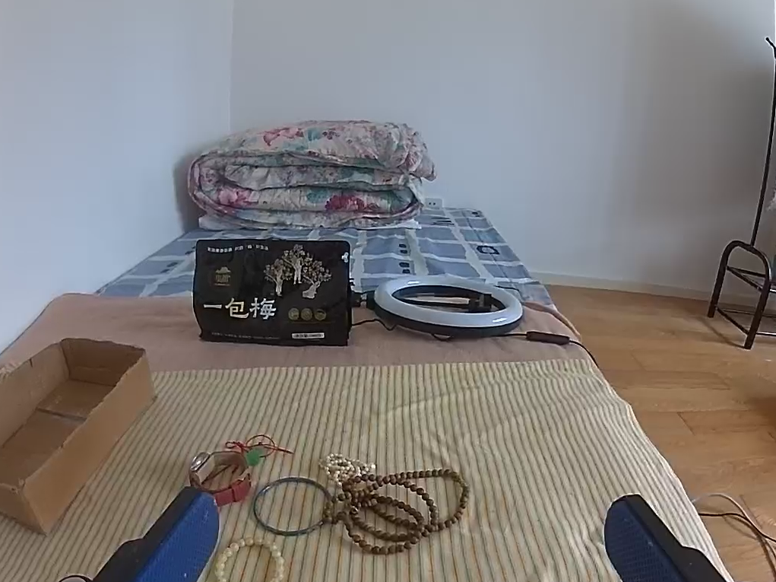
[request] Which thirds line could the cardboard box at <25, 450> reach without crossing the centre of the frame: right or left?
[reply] Left.
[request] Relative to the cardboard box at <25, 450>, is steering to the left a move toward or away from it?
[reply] Toward.
